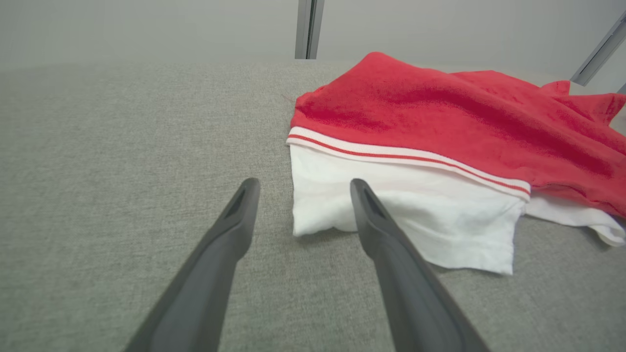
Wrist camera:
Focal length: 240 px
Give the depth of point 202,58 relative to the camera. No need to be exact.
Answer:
Roughly 60 centimetres.
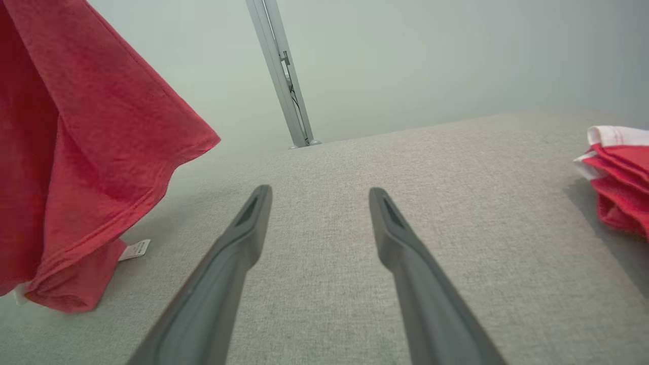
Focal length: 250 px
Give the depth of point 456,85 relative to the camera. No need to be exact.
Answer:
Roughly 64 centimetres.
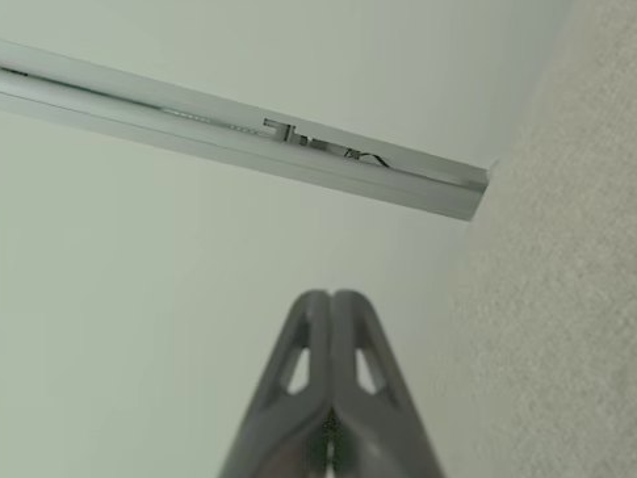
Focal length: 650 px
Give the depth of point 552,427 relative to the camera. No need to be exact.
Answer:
Roughly 26 centimetres.
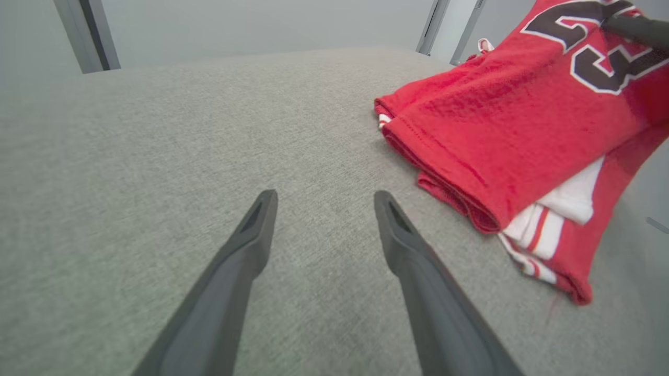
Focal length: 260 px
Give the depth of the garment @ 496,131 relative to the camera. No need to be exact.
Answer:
Roughly 18 centimetres.
